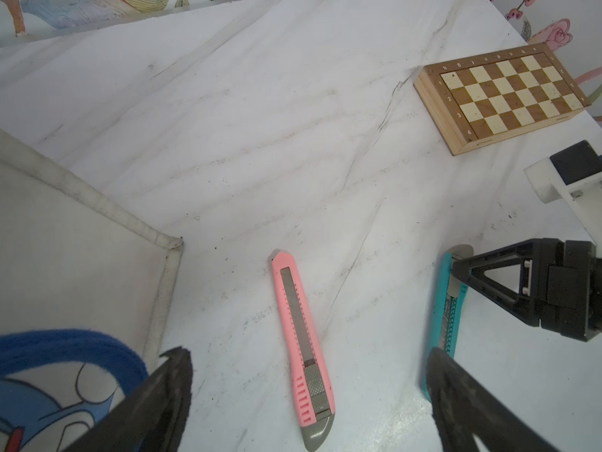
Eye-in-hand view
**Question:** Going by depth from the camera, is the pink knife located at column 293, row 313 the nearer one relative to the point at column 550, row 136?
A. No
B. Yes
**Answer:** B.

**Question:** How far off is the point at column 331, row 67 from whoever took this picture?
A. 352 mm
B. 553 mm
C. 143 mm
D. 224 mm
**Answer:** A.

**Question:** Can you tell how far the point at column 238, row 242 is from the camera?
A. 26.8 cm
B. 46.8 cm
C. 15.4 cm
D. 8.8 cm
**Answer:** A.

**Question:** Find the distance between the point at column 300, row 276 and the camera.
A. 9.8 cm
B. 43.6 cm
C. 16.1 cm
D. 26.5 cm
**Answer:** D.

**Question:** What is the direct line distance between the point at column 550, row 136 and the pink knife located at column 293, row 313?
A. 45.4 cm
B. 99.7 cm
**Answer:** A.

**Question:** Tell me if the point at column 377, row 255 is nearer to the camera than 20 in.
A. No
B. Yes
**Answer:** B.

